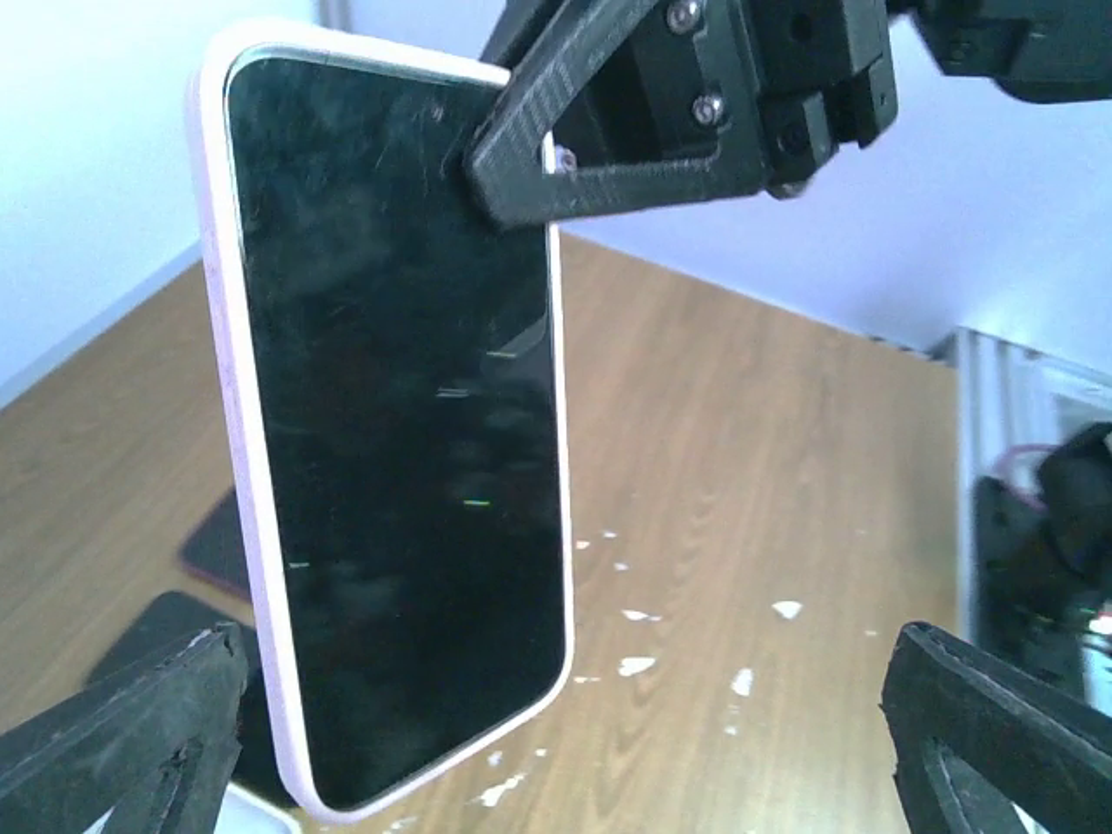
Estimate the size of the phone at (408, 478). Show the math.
Real size ≈ 14.9 cm
Edges: (355, 37), (443, 770)
Apparent size = √((443 − 355)² + (770 − 37)²) = 738 px
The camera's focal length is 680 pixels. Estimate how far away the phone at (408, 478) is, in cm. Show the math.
Distance from the camera = focal length × real size / apparent size = 680 × 14.9 / 738 = 13.7 cm
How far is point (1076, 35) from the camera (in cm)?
19.8
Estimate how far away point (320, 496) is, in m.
0.12
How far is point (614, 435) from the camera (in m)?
0.56
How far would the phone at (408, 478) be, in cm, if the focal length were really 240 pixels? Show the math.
Distance from the camera = focal length × real size / apparent size = 240 × 14.9 / 738 = 4.8 cm
